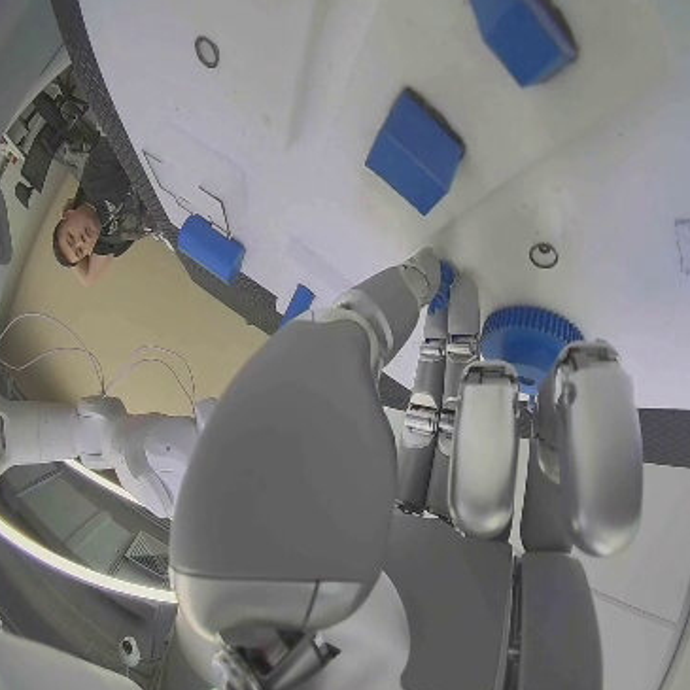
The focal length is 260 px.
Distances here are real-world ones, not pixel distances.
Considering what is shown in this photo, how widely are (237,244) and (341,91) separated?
0.19 meters

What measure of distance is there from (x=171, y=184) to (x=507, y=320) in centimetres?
22.1

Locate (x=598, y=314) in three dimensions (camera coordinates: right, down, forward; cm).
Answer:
(10.8, -1.3, 7.7)

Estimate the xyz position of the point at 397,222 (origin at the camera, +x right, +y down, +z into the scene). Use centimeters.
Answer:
(2.2, -4.4, 10.7)

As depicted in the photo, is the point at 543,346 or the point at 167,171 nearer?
the point at 543,346

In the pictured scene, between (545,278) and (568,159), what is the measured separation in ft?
0.16

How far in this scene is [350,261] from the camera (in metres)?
0.16

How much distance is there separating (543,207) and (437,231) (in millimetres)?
46

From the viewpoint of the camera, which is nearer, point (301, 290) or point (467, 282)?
point (467, 282)

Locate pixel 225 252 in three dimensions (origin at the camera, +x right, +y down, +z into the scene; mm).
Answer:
(-113, -70, 227)

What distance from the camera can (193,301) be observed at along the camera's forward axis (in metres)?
2.12

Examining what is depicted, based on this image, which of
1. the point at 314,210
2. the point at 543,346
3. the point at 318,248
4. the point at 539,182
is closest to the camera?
the point at 539,182

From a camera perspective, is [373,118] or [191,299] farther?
[191,299]

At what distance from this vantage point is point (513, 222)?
76mm

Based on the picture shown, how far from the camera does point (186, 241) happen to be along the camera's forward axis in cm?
21.5

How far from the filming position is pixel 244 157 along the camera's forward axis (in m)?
0.13

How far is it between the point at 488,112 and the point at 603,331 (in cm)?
9.9

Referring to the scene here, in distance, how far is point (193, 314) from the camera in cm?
212.4

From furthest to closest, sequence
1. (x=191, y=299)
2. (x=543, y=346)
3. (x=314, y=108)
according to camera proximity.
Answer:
(x=191, y=299)
(x=543, y=346)
(x=314, y=108)

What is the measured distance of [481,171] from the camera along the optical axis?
6.3cm

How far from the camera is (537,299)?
0.10 metres

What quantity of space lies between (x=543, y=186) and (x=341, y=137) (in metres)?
0.07

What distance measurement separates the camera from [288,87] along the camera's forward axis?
0.07 m
